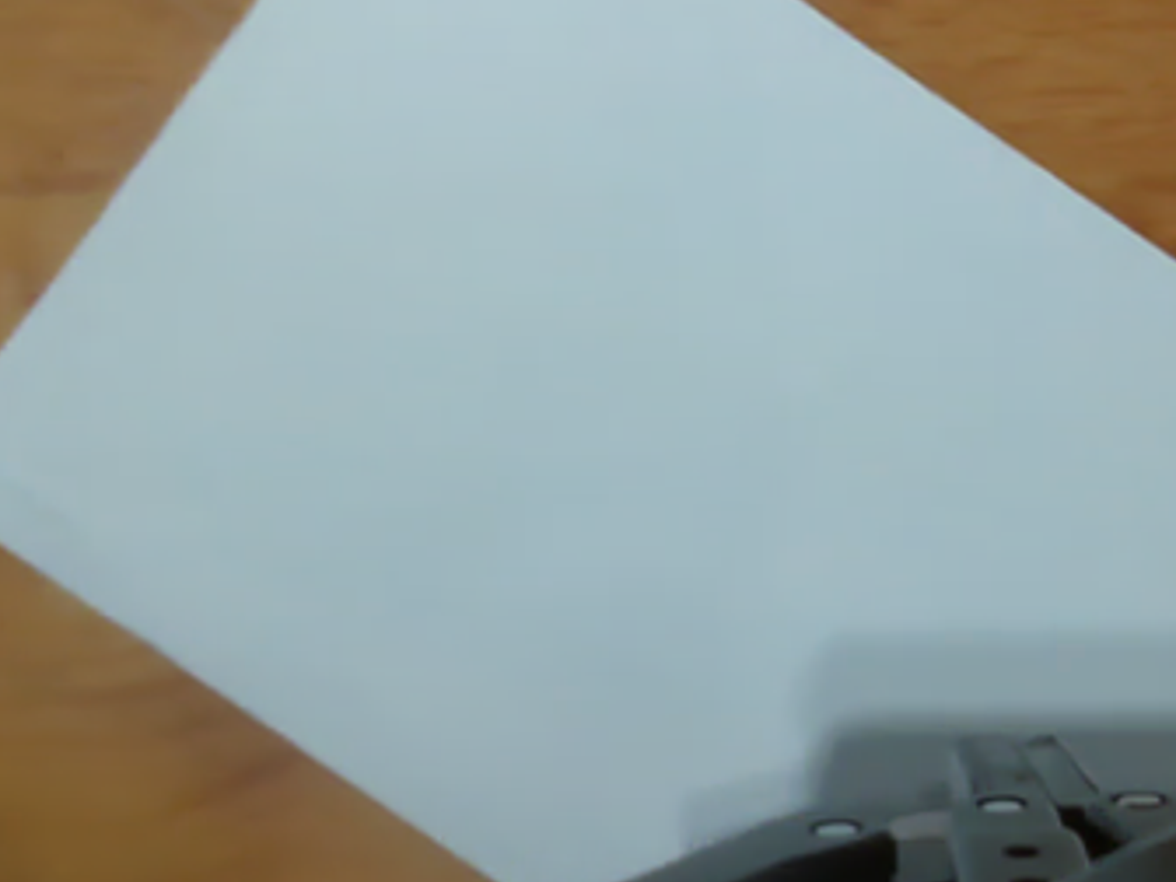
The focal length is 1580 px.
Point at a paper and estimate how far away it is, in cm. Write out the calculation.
Location: (593, 404)
Edge pixels: (178, 114), (1044, 720)
Size in pixels = √((1044 - 178)² + (720 - 114)²) = 1057 px
Physical size ≈ 24.9 cm
Distance = focal length × physical size / size in pixels = 1580 × 24.9 / 1057 = 37.2 cm
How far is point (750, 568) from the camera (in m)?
0.375
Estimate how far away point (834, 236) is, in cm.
37.7
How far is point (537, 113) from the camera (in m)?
0.374
